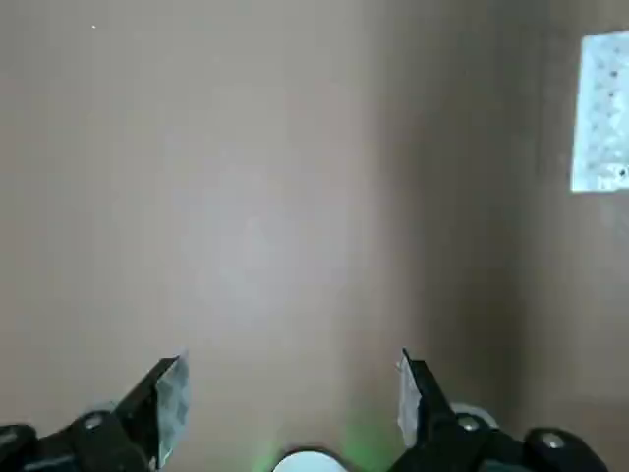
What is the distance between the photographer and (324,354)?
2.149 ft

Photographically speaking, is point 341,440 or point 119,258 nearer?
point 119,258

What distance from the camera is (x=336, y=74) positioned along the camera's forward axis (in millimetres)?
554

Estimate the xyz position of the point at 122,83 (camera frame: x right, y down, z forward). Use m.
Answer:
(-0.288, -0.235, 0.561)

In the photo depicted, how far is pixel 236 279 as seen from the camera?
62.7 cm

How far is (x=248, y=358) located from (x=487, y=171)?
49.7 centimetres

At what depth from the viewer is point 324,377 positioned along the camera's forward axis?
665mm

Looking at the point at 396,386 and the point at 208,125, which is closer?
the point at 208,125

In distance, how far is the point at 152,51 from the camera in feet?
1.81

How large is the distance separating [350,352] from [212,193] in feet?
1.15

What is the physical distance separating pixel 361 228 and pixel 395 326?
17.9 centimetres

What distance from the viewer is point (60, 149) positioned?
585mm

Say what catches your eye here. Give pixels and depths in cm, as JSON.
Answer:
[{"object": "rack", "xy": [601, 113], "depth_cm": 55.3}]

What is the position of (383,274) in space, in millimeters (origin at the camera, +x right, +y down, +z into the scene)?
(110, 54, 621)

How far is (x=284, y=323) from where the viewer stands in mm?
643

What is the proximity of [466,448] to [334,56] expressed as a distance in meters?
0.56

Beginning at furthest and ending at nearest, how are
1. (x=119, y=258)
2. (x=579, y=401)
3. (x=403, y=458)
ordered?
(x=579, y=401)
(x=119, y=258)
(x=403, y=458)

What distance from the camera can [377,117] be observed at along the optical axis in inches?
22.29
